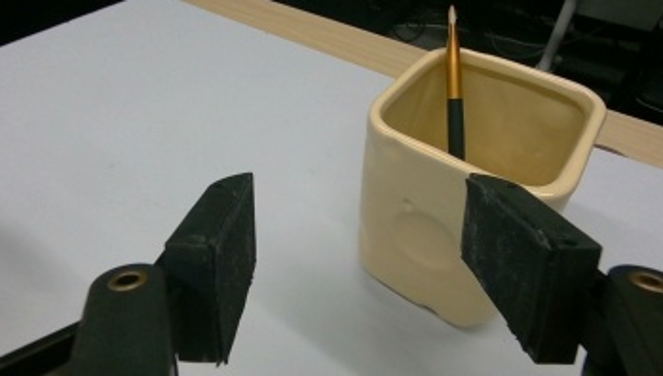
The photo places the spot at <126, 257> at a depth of 25 cm.
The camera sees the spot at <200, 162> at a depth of 31 cm.
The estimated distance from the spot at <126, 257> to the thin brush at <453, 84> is 21 cm.
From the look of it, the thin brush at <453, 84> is 19 cm from the camera.
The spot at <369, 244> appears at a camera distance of 21 cm.
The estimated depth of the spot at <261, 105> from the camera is 36 cm.
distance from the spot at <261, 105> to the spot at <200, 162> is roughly 8 cm
